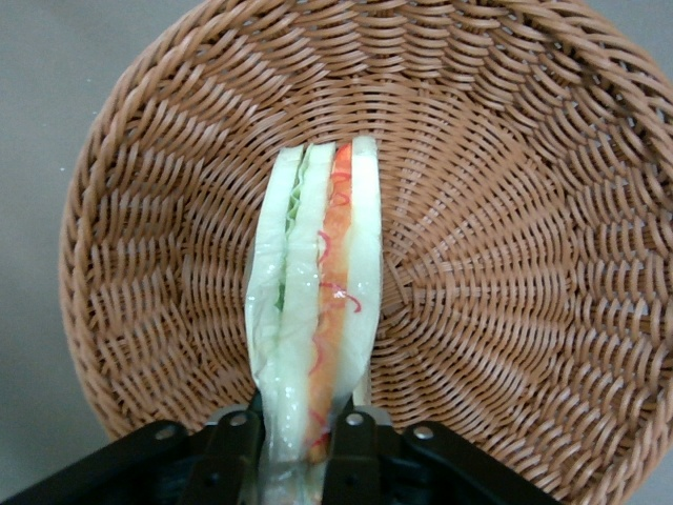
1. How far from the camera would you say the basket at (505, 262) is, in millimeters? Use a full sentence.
The range from the camera to the basket at (505, 262) is 209 mm.
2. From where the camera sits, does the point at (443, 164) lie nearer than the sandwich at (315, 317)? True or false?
False.
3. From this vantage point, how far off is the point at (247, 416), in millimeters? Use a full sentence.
The point at (247, 416) sits 120 mm from the camera.
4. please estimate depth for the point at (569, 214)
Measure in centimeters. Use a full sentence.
Measured from the camera, the point at (569, 214) is 20.8 cm away.
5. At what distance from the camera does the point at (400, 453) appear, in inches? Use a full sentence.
The z-distance from the camera to the point at (400, 453) is 4.3 in.
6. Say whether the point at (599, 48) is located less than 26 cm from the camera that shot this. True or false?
True.
